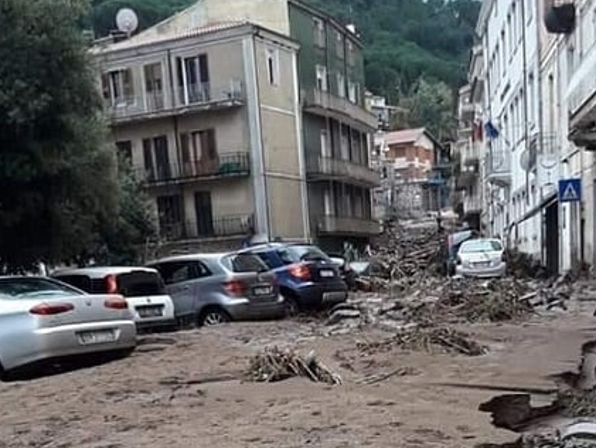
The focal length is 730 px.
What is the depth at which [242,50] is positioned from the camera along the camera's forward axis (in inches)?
1466

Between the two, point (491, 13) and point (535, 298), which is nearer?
point (535, 298)

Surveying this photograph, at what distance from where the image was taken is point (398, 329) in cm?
1188

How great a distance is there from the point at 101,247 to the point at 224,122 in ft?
58.5

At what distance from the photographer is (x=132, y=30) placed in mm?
43642

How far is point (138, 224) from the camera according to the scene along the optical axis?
1007 inches

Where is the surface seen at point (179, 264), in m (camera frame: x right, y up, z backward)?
(-2.29, -0.79, -14.31)

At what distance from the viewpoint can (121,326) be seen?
387 inches

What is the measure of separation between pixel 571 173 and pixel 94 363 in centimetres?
1856

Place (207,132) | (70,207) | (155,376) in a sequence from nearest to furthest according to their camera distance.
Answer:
(155,376) → (70,207) → (207,132)

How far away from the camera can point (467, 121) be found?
64.5 meters

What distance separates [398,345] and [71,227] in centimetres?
774

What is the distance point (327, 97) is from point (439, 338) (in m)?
35.4

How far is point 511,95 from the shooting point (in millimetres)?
34637

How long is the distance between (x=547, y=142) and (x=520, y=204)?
8.24 meters

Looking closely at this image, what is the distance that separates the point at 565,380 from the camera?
23.4ft

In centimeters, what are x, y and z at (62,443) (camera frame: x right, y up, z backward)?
(-164, -153, -519)

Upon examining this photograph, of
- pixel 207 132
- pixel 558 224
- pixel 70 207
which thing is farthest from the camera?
pixel 207 132

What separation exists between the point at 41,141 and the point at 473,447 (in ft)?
35.9

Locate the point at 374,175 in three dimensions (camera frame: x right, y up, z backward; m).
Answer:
(5.32, 3.39, -50.54)

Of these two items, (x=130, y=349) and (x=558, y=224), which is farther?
(x=558, y=224)

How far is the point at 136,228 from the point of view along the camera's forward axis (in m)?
25.0

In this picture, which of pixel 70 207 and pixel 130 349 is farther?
pixel 70 207
